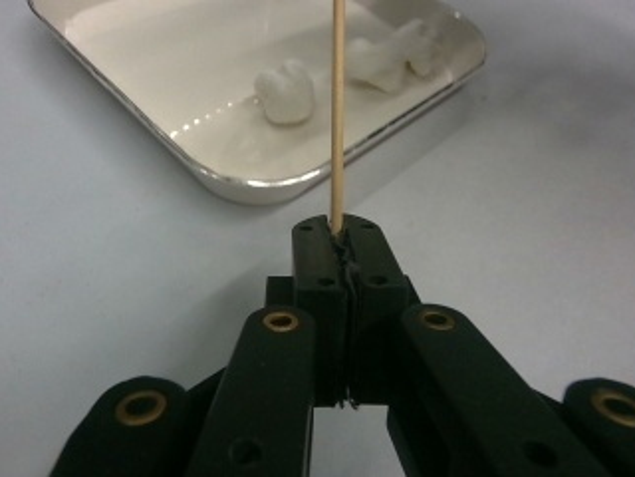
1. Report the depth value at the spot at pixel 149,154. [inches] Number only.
6.0
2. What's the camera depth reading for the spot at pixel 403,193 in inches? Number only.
6.3
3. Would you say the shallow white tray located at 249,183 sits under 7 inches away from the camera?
yes
